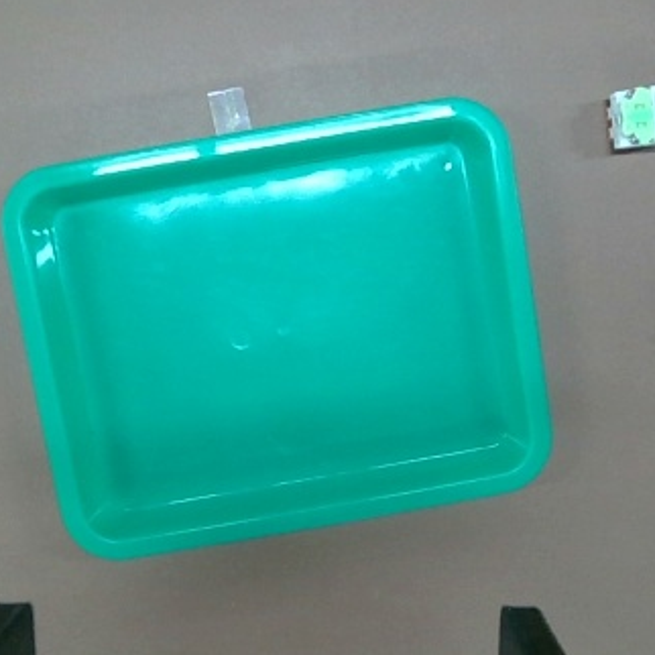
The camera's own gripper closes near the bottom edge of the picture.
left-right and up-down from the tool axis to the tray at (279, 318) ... Left 1.8 centimeters, then up 3.4 centimeters.
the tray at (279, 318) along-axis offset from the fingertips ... 38.3 centimeters.
